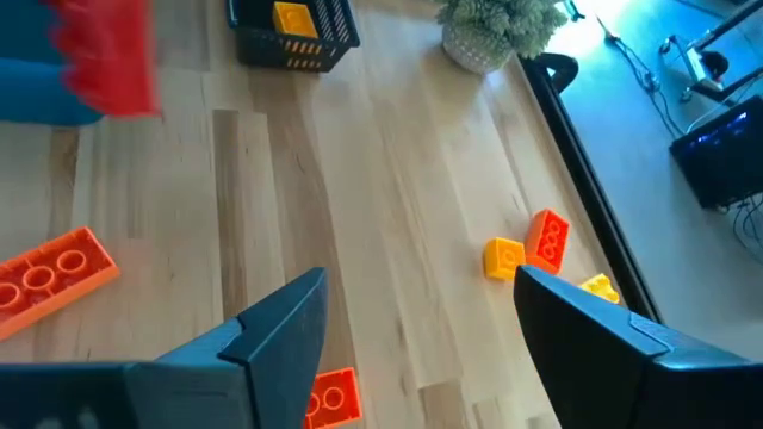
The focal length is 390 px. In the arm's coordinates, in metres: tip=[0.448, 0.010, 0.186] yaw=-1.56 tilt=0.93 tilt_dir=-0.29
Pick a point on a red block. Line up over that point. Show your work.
Red block: pixel (335, 410)
Where the gripper would land: (301, 368)
Error right in the picture ≈ 0.021 m
Error up in the picture ≈ -0.026 m
Picture right, in the arm's axes = (cos(yaw), sin(yaw)) = (cos(-1.56), sin(-1.56)) = (0.011, -1.000)
Picture up, in the arm's axes = (-sin(yaw), cos(yaw)) = (1.000, 0.011)
Move = error right * picture right + error up * picture up = 0.021 * (0.011, -1.000) + (-0.026) * (1.000, 0.011) = (-0.026, -0.021) m
Target = tip + move = (0.448, 0.010) + (-0.026, -0.021) = (0.422, -0.011) m
Length of the move = sqrt((-0.026)^2 + (-0.021)^2) = 0.033 m
Lined up to begin with (within 0.02 m)? 0.033 >= 0.02, so no
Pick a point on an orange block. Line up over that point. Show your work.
Orange block: pixel (62, 269)
Where the gripper would land: (301, 368)
Error right in the picture ≈ -0.147 m
Error up in the picture ≈ 0.042 m
Picture right, in the arm's axes = (cos(yaw), sin(yaw)) = (cos(-1.56), sin(-1.56)) = (0.011, -1.000)
Picture up, in the arm's axes = (-sin(yaw), cos(yaw)) = (1.000, 0.011)
Move = error right * picture right + error up * picture up = -0.147 * (0.011, -1.000) + 0.042 * (1.000, 0.011) = (0.040, 0.147) m
Target = tip + move = (0.448, 0.010) + (0.040, 0.147) = (0.488, 0.157) m
Length of the move = sqrt(0.040^2 + 0.147^2) = 0.152 m
Lined up to begin with (within 0.02 m)? 0.152 >= 0.02, so no
